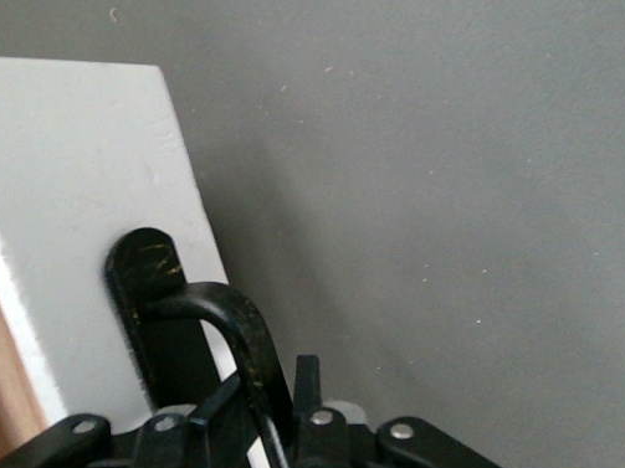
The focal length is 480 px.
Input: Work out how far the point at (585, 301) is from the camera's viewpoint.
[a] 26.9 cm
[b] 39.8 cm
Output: [a]
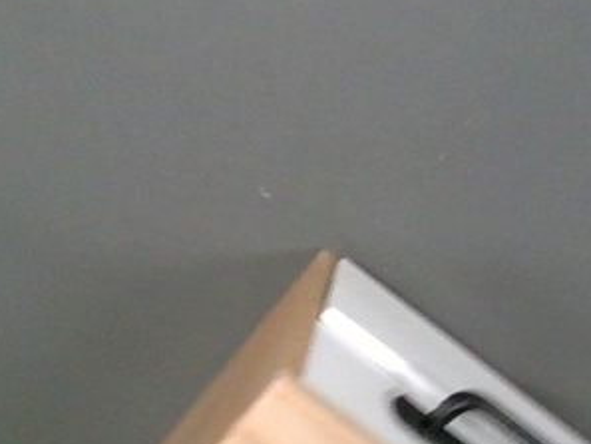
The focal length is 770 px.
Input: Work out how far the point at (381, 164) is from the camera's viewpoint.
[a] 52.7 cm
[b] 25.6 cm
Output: [a]
